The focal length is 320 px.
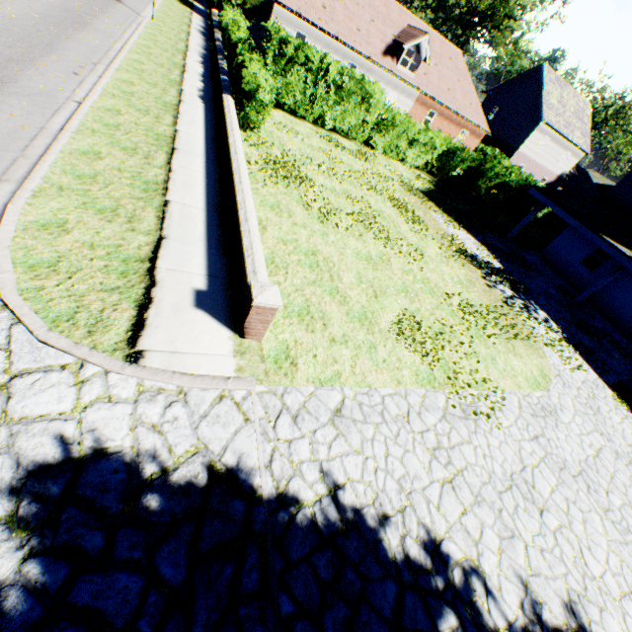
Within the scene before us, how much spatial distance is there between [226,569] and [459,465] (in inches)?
158

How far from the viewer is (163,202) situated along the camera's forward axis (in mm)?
6582

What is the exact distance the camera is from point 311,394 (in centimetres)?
505

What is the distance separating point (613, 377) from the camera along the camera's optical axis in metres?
11.2

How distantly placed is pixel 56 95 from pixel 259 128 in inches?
232

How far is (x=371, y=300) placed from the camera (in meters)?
7.73

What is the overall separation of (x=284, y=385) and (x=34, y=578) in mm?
3163

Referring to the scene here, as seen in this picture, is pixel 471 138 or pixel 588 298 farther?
pixel 471 138

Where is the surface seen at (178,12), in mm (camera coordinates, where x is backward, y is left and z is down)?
(-21734, 9475, -20885)

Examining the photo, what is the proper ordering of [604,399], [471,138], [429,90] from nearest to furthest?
1. [604,399]
2. [429,90]
3. [471,138]

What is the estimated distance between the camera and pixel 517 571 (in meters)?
4.53

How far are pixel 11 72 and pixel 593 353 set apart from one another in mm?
19910

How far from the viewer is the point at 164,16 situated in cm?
1894

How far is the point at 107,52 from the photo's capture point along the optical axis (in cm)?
1123

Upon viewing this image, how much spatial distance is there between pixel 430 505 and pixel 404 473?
530 mm

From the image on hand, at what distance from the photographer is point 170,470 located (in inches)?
136

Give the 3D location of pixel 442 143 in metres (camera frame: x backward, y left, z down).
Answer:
(-20.28, -8.14, -11.06)

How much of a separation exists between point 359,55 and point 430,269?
2659cm

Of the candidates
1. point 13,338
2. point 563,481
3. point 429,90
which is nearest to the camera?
point 13,338

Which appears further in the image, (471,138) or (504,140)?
(504,140)

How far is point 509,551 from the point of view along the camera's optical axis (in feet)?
15.4

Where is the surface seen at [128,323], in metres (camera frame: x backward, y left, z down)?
(-4.39, 2.60, 0.10)

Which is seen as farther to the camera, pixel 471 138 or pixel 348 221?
pixel 471 138
